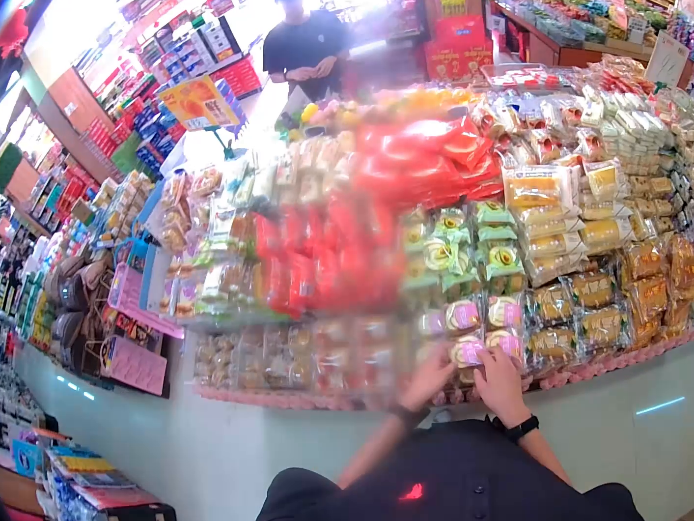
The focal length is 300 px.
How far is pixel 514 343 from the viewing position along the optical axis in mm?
565

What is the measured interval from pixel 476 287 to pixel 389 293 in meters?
0.215

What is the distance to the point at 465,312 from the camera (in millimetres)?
641

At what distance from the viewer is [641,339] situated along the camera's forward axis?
1.602 feet

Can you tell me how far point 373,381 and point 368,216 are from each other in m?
0.438

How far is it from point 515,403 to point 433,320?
0.339 meters

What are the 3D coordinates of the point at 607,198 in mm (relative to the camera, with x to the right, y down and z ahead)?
(617, -158, 513)

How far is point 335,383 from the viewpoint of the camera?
2.630 feet

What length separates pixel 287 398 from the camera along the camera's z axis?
2.708 feet

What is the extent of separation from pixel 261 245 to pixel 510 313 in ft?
2.120

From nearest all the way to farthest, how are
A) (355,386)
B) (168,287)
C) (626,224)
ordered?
(626,224) → (355,386) → (168,287)

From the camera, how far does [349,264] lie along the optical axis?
73.1 cm

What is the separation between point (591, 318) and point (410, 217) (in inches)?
20.56

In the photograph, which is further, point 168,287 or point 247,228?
point 168,287

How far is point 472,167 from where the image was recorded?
2.205ft

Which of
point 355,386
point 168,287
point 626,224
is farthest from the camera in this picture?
point 168,287

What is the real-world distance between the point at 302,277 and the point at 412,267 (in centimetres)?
26.8

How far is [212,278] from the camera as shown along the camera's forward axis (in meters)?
0.779

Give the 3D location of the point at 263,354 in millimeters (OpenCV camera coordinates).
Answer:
(-286, 307, 949)

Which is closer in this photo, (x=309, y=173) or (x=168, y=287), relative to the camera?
(x=309, y=173)

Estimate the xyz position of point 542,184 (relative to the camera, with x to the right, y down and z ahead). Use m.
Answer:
(0.431, -0.178, 0.560)

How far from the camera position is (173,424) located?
2014 millimetres
